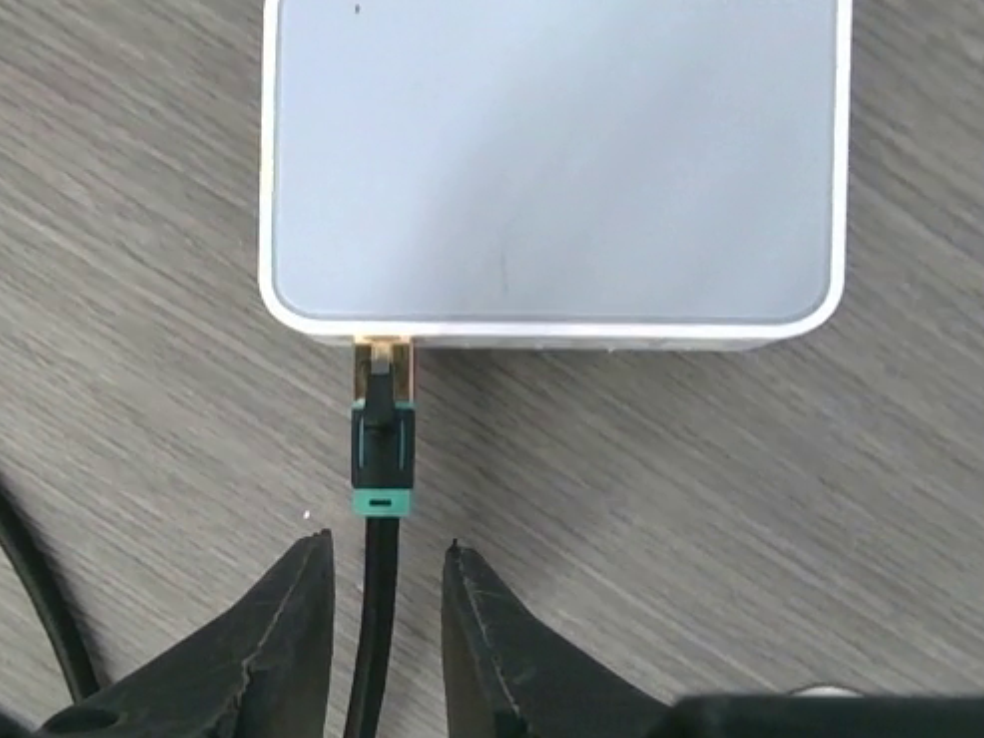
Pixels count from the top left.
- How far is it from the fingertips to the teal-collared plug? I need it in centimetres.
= 3.0
